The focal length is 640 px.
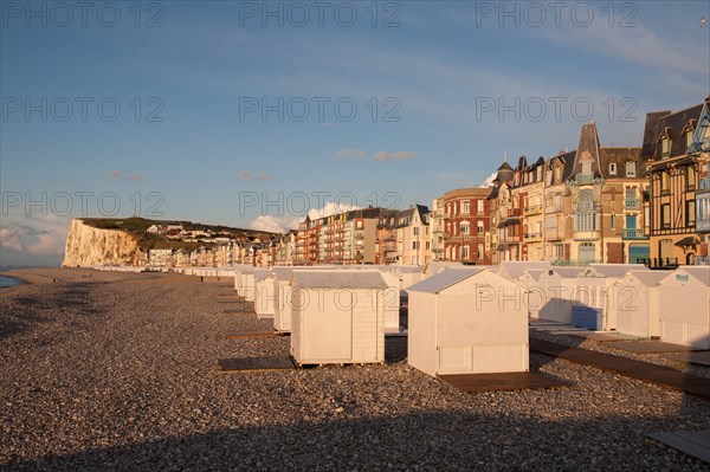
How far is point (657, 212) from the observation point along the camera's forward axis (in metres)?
46.0

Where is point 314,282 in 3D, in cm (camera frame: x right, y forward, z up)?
(-124, 1931, -140)

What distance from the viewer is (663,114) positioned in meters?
49.3

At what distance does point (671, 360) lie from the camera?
67.2 feet

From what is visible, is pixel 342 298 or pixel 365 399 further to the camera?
pixel 342 298

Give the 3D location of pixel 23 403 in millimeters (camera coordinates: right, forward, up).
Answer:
(-7641, 14680, -3868)

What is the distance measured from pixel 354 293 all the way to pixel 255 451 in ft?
27.7

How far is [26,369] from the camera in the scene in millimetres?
19203

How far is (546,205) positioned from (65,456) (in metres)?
54.2

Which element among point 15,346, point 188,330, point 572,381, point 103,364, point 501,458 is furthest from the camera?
point 188,330

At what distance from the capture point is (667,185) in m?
45.0

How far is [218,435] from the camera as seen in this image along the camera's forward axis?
11930mm

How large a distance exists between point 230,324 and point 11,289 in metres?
44.9

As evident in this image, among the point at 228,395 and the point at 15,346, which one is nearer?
the point at 228,395

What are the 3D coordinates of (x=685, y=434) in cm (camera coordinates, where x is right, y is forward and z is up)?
(573, 1104, -344)

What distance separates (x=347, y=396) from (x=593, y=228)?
4459cm

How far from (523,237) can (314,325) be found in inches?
1903

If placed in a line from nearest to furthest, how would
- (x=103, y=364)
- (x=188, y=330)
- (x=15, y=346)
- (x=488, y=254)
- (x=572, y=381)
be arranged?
(x=572, y=381) → (x=103, y=364) → (x=15, y=346) → (x=188, y=330) → (x=488, y=254)

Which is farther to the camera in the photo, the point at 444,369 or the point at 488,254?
the point at 488,254

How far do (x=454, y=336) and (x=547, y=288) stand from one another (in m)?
18.3

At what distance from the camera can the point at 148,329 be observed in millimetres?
30250

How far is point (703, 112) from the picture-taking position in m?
40.4

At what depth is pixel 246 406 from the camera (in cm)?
1420
